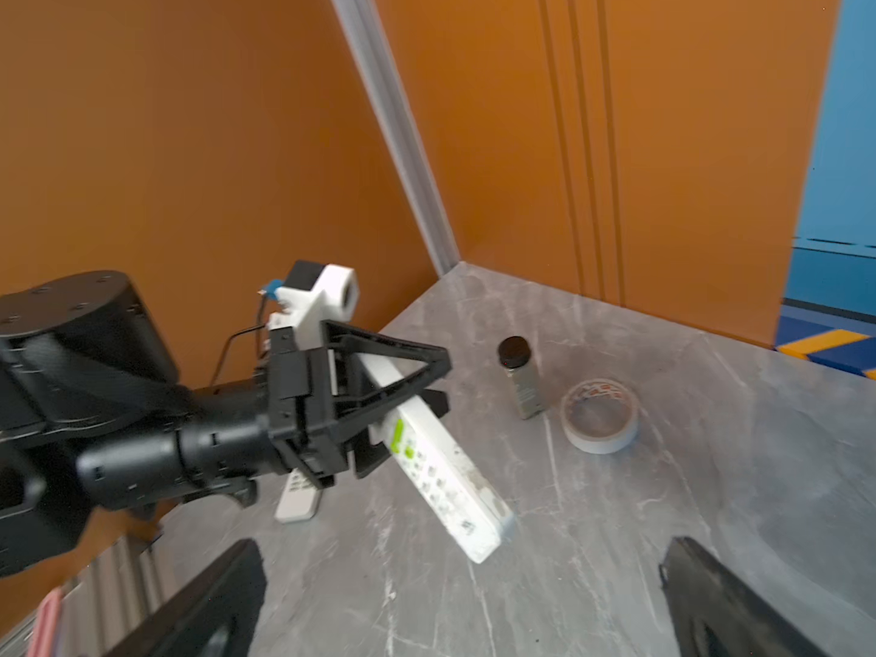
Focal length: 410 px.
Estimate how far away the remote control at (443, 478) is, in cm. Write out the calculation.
Physical size: about 3.7 cm
Edge pixels: (423, 496), (469, 458)
Apparent size = sqrt((469 - 423)^2 + (496 - 458)^2) = 60 px
Depth = focal length * physical size / apparent size = 410 * 3.7 / 60 = 25.3 cm
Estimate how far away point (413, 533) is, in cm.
49.7
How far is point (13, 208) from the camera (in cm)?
48.1
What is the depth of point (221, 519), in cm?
60.5
